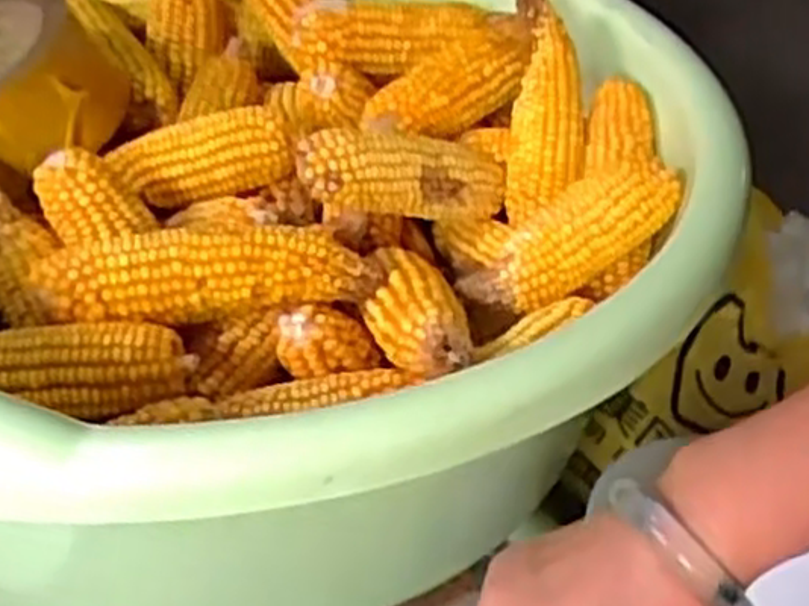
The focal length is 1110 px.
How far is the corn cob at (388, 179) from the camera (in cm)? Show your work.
Opposite edges: (295, 165), (504, 183)
Physical span ≈ 11.9 cm
Apparent span = sqrt((504 - 295)^2 + (183 - 165)^2) = 210 px
Distance = focal length * physical span / apparent span = 1110 * 11.9 / 210 = 62.9 cm
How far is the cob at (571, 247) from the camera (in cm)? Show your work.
Opposite edges: (484, 305), (673, 170)
Physical span ≈ 12.2 cm
Apparent span = sqrt((673 - 484)^2 + (305 - 170)^2) = 232 px
Distance = focal length * physical span / apparent span = 1110 * 12.2 / 232 = 58.4 cm
